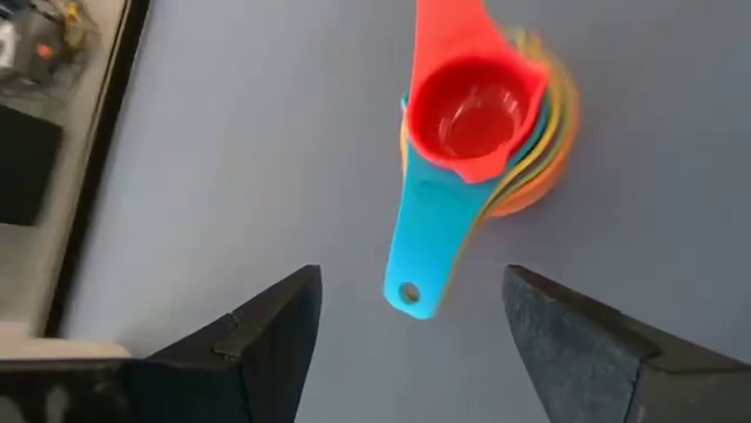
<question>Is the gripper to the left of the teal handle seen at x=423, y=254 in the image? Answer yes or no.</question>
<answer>yes</answer>
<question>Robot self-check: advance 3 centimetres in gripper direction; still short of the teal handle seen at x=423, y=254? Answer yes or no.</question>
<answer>yes</answer>
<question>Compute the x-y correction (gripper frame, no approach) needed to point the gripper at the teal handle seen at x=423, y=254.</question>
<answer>right by 1.0 centimetres, down by 2.2 centimetres</answer>
